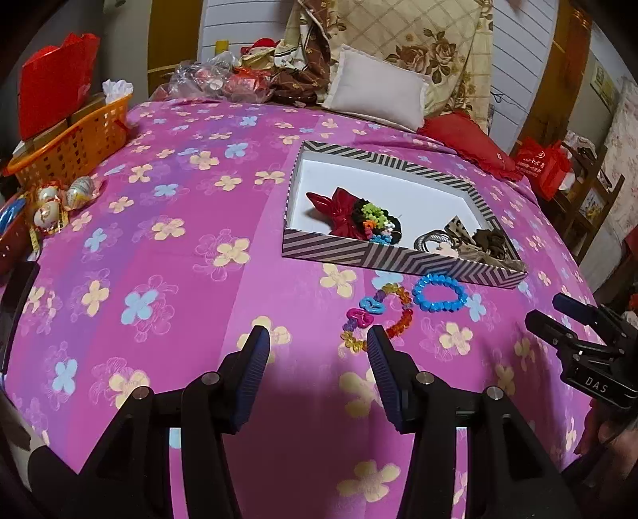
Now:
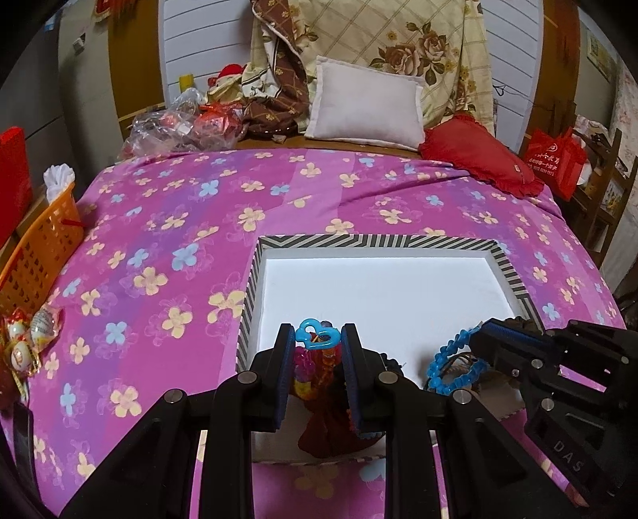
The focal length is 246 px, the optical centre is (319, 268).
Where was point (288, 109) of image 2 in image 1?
[311, 82]
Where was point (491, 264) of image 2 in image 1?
[467, 200]
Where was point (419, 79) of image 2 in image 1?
[426, 77]
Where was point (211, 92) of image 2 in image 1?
[244, 58]
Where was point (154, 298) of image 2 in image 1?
[205, 171]
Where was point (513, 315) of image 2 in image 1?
[482, 228]
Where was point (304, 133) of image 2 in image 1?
[321, 104]
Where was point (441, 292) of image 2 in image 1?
[425, 200]
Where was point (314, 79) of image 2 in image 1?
[336, 62]
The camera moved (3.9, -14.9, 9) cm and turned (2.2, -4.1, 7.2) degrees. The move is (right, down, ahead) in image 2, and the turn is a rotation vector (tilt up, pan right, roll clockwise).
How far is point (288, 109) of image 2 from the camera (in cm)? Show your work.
Same point in image 1: (311, 82)
Lens distortion: too large to triangulate
Estimated depth ≈ 65.2 cm
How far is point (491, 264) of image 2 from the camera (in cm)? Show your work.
Same point in image 1: (467, 200)
Lens distortion: too large to triangulate
Estimated depth ≈ 29.7 cm
